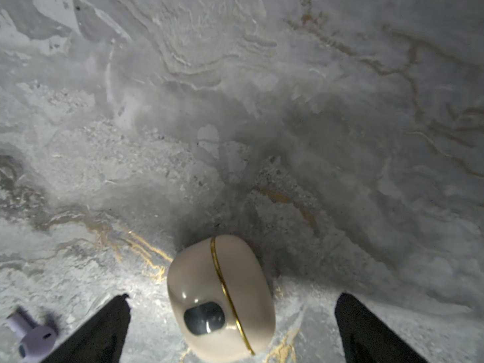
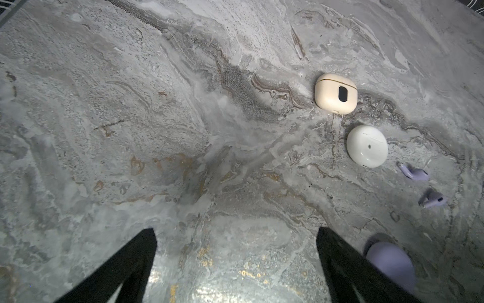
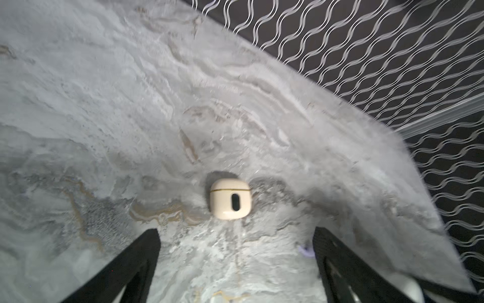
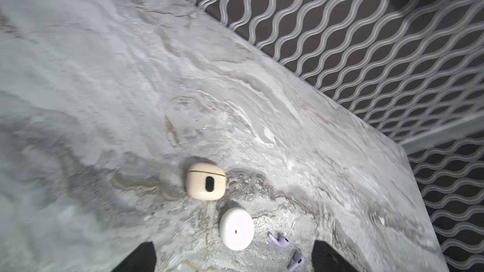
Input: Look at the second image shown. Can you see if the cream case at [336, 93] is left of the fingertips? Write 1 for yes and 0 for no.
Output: 0
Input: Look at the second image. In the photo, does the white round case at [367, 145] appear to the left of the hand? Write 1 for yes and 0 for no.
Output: 0
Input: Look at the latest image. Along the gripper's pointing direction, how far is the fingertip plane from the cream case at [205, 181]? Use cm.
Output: 13.3 cm.
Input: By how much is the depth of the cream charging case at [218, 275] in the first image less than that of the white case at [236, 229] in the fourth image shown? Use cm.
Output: 13.9 cm.
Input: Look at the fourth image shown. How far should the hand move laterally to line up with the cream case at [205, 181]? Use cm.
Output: 3.6 cm to the left.
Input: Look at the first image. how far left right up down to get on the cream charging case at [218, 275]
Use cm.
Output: 0.5 cm to the left, 1.0 cm up.
